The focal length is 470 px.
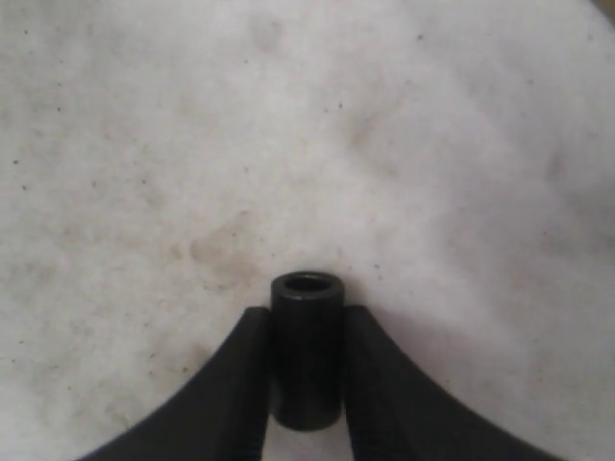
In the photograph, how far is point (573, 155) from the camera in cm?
10.4

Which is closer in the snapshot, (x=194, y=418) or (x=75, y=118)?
(x=194, y=418)

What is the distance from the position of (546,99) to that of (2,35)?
0.457 ft

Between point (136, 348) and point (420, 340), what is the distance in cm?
8.0

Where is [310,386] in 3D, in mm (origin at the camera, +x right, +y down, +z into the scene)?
(1, 40, 107)

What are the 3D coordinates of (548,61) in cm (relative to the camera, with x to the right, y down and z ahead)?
(5.2, -3.2, 10.2)

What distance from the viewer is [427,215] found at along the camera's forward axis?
0.11 meters

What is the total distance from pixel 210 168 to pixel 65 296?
0.06 metres

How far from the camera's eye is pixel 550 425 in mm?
115

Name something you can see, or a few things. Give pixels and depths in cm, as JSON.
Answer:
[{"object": "black sleeve", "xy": [307, 366], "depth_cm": 10.6}]

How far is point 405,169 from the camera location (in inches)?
4.41

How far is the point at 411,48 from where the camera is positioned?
0.351 ft

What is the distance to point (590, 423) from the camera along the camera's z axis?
0.11m

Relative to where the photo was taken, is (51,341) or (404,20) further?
(51,341)

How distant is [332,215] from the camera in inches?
4.64

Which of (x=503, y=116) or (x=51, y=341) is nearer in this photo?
(x=503, y=116)

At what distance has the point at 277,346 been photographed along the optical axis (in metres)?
0.11

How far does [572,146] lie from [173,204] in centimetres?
9.8
